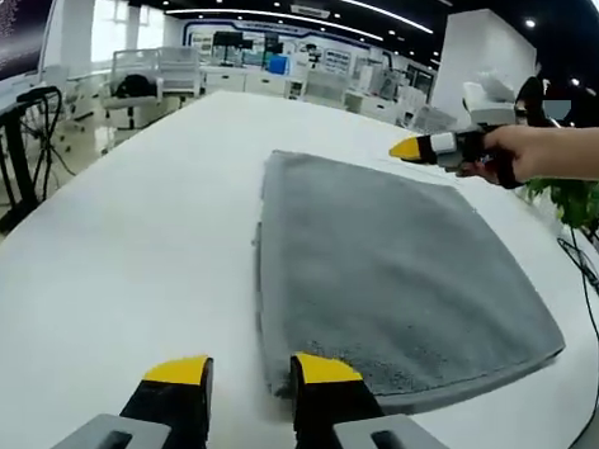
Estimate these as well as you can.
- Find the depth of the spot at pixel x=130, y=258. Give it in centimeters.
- 17.4 centimeters
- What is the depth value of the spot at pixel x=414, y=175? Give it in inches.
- 19.6 inches
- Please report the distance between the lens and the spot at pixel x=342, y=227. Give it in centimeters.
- 27.3 centimeters
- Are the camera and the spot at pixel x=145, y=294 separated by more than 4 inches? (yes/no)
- yes
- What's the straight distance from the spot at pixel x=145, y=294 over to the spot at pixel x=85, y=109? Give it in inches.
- 140.0 inches
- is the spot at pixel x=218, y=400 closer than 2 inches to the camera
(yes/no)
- no
